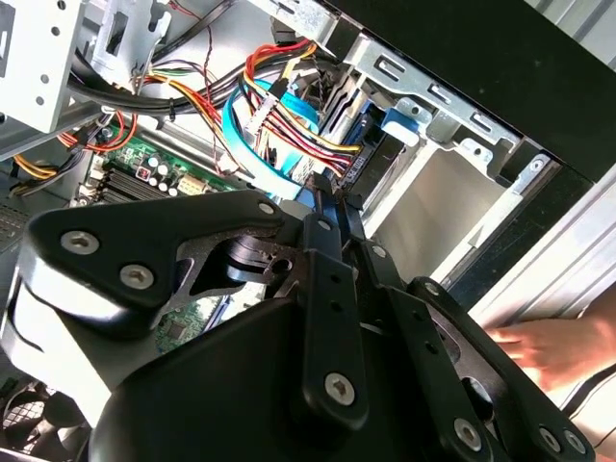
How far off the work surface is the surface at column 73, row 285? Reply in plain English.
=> Relative to the work surface, the height of the surface at column 73, row 285 is 275 millimetres.
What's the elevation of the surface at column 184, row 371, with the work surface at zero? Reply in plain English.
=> The surface at column 184, row 371 is 284 millimetres above the work surface.
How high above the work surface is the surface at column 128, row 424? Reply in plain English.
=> The surface at column 128, row 424 is 294 millimetres above the work surface.
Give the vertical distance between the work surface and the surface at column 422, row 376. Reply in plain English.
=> The surface at column 422, row 376 is 275 millimetres above the work surface.
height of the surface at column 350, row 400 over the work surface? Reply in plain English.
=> Measured up from the work surface, the surface at column 350, row 400 is at 285 millimetres.
